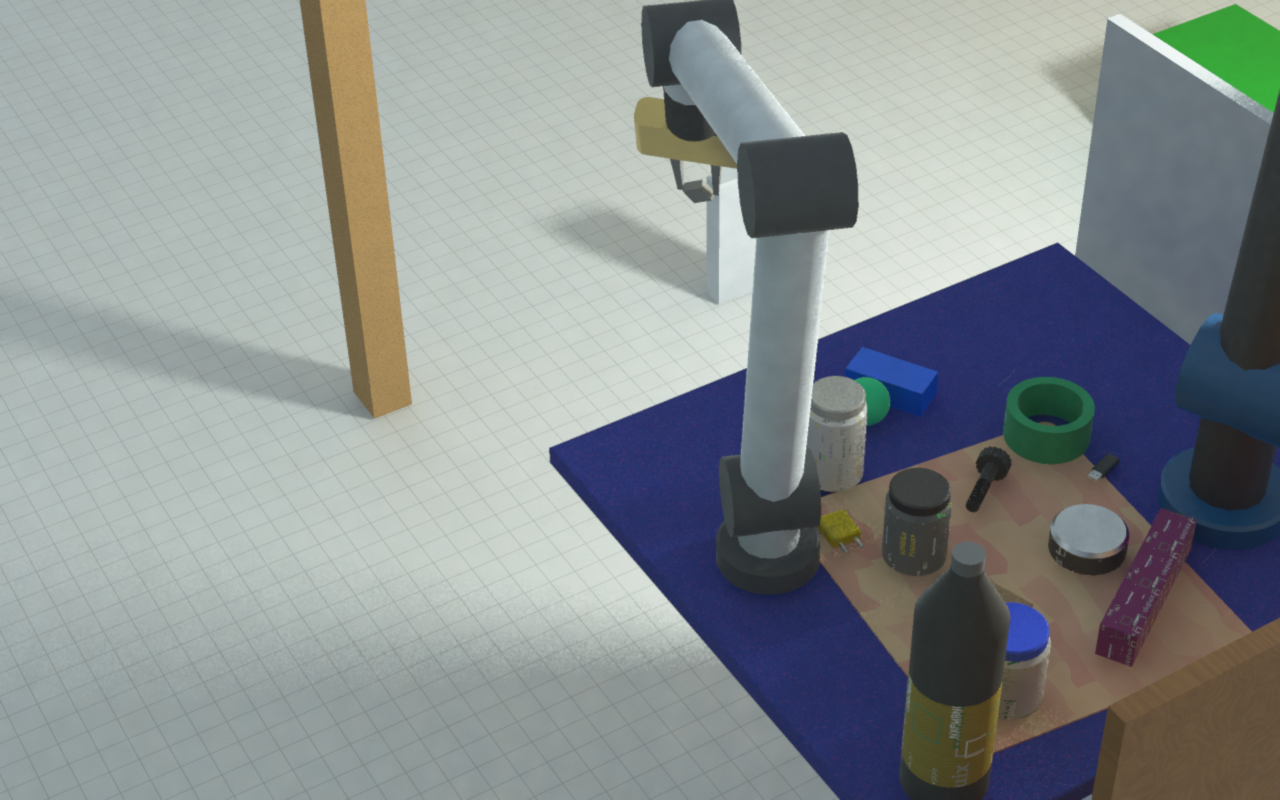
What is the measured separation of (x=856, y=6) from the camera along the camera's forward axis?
4893 millimetres

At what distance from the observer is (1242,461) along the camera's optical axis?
7.615 ft

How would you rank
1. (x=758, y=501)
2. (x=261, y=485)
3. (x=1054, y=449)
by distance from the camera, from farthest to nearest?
(x=261, y=485) > (x=1054, y=449) > (x=758, y=501)

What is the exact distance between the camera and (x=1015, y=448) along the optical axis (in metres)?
2.491

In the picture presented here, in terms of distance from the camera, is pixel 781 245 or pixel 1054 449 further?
pixel 1054 449

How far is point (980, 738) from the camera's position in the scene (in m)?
2.033

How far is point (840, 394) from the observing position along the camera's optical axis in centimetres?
239.2

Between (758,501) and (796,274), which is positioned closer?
(796,274)

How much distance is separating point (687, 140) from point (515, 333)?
1.623m

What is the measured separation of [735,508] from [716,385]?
371 mm

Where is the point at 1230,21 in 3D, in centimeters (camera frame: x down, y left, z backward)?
(-77.1, -120.3, -438.3)

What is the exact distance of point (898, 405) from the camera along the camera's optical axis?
2.558m

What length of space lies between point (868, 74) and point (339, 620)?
6.203ft

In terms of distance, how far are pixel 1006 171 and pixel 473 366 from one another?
1.209 metres

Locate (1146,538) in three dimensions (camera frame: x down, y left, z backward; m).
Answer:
(0.149, -0.545, -2.317)

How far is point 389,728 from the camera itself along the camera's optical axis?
10.727 ft

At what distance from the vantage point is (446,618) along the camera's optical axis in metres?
3.444
